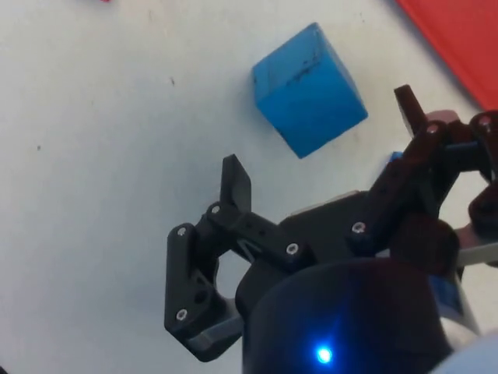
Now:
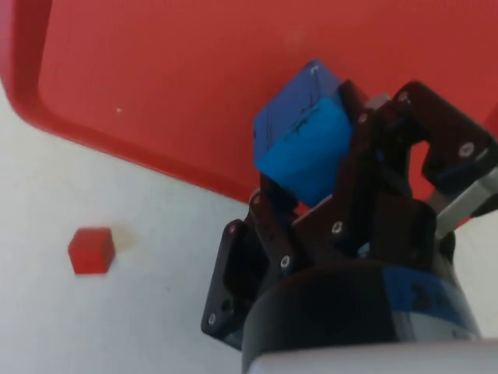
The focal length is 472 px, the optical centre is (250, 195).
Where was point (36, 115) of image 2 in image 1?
out of view
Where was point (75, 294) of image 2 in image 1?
[30, 57]
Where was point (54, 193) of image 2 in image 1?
out of view
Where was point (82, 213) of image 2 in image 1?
out of view
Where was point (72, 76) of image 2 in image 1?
out of view
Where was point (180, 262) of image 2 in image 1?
[214, 54]
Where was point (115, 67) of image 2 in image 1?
out of view
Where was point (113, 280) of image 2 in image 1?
[101, 51]
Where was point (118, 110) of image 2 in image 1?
out of view
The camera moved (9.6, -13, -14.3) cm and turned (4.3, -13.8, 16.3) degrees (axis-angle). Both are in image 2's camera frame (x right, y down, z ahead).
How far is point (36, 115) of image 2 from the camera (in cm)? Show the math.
In image 1: out of view, so can't triangulate
Estimated depth ≈ 36.2 cm
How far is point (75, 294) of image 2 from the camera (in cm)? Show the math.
In image 1: (30, 57)
Lens distortion: small
Without the rotation = (30, 57) rotated by (-4.3, 13.8, -16.3) degrees = (136, 149)
Parallax in y = 149 - 294 = -145 px
Pixels from centre = 149 - 195 = -46 px
Depth = (focal length * move down - pixels from centre * move ahead) / parallax = (472 * (-13) - (-46) * (-14.3)) / (-145) = (-6136 - 657.8) / (-145) = -6793.8 / (-145) = 46.9 cm
